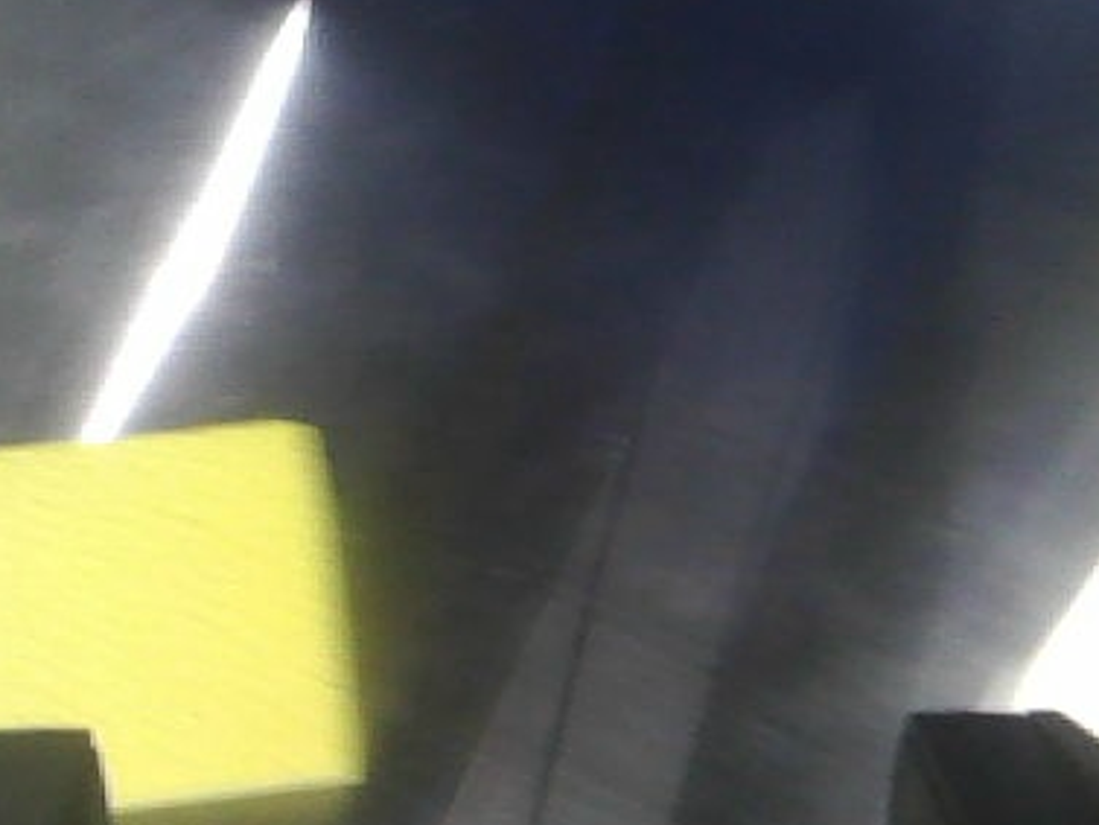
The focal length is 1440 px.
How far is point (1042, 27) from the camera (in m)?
0.35
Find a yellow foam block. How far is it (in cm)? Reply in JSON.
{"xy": [147, 596], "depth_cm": 23.7}
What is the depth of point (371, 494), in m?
0.30
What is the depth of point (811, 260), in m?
0.33
